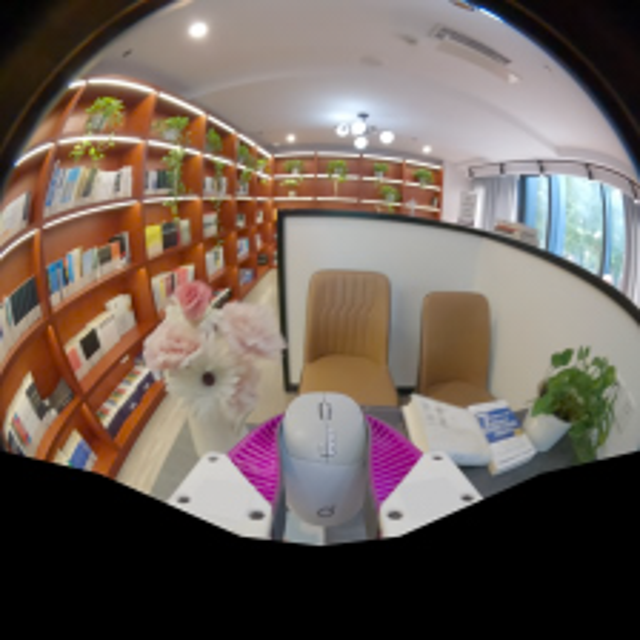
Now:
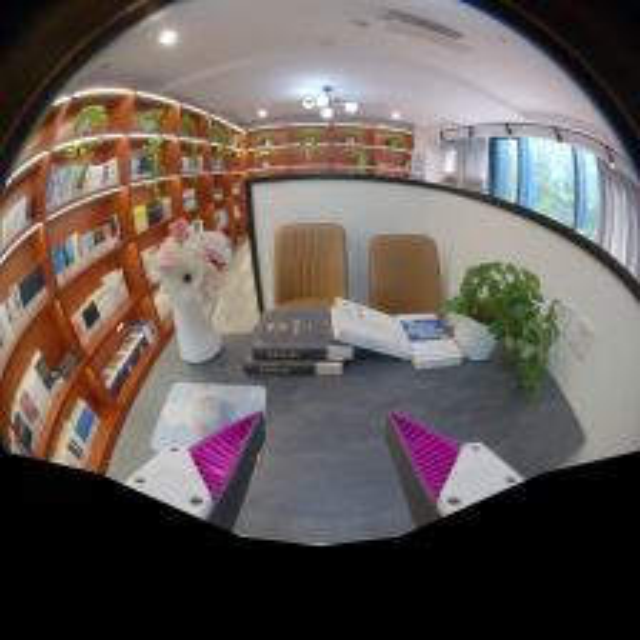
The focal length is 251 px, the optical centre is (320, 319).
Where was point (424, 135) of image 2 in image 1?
[452, 171]
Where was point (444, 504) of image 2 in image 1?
on the gripper
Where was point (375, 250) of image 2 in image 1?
[428, 309]
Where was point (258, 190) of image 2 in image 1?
[291, 225]
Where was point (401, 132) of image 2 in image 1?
[429, 168]
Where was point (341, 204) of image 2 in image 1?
[386, 249]
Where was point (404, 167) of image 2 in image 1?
[432, 205]
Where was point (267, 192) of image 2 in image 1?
[301, 229]
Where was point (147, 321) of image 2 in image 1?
hidden
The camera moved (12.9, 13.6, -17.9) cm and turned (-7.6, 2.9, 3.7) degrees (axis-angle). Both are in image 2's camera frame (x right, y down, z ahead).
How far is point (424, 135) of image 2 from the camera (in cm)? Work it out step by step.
Same point in image 1: (452, 171)
Lens distortion: too large to triangulate
Depth by eye: about 340.4 cm
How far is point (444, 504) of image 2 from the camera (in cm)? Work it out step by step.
Same point in image 1: it moves with the camera, so can't triangulate
Depth by eye: about 5.8 cm
